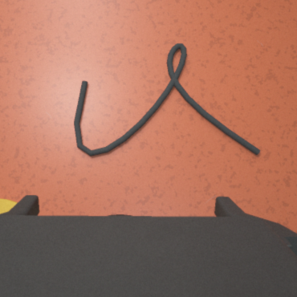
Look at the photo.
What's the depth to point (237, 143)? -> About 22.2 cm
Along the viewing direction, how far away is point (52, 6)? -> About 22.8 cm
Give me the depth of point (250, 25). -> About 23.9 cm
